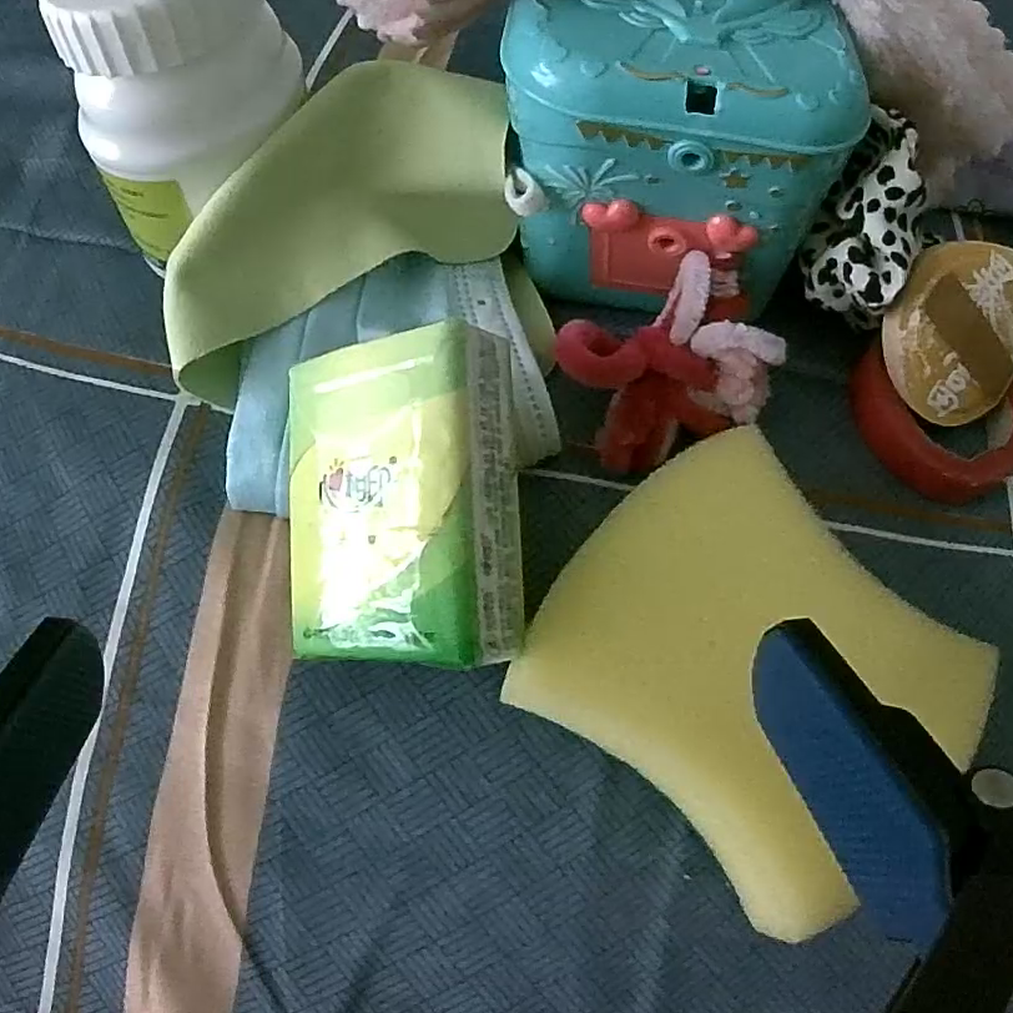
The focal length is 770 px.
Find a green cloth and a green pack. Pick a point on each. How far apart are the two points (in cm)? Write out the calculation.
Green cloth: pixel (389, 165), depth ≈ 18.1 cm
Green pack: pixel (403, 480), depth ≈ 14.2 cm
Gap across the image ≈ 7.3 cm
Depth gap = 18.1 − 14.2 = 3.9 cm
Straight-line distance = √(gap across the image² + depth gap²) = √(7.3² + 3.9²) = 8.3 cm
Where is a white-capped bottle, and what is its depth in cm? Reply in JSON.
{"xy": [167, 35], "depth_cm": 13.4}
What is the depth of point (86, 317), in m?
0.210
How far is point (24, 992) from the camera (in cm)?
12.4
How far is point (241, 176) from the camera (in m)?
0.170
